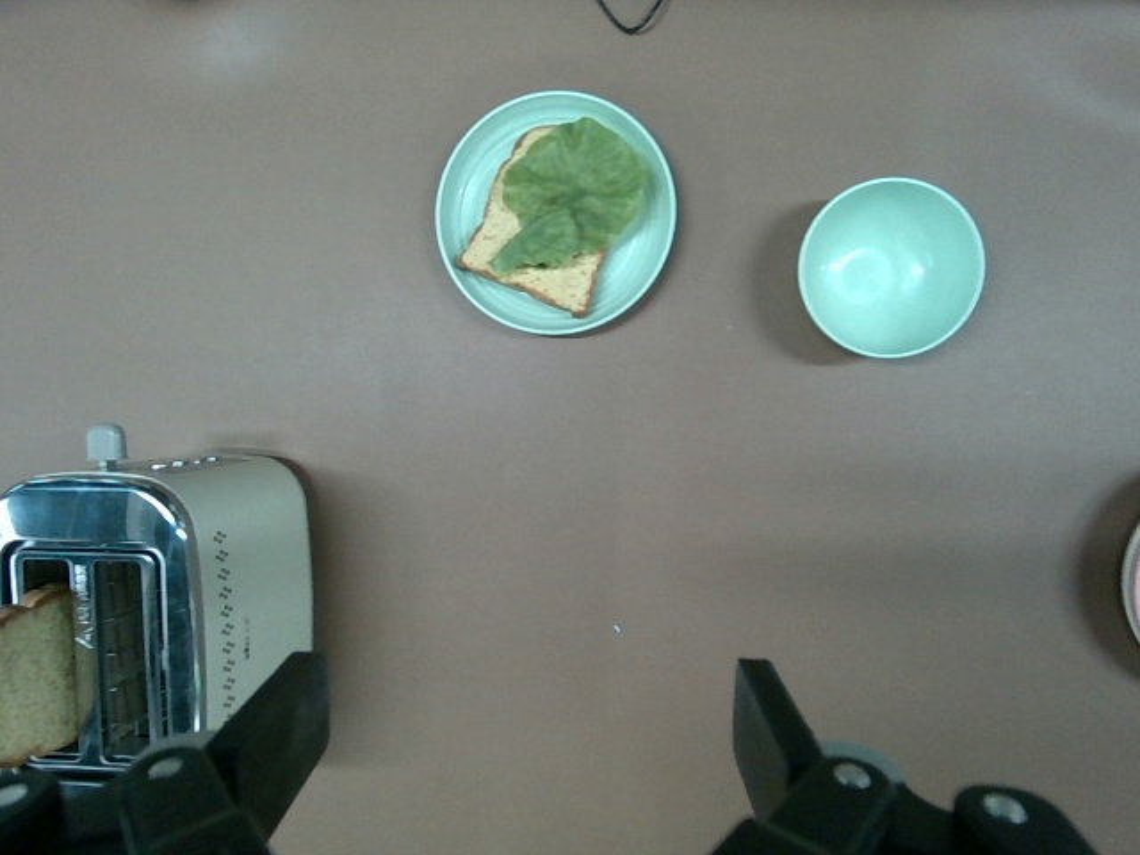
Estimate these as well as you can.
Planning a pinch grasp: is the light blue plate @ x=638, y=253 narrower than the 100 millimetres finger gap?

no

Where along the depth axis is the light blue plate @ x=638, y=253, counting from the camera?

575 millimetres

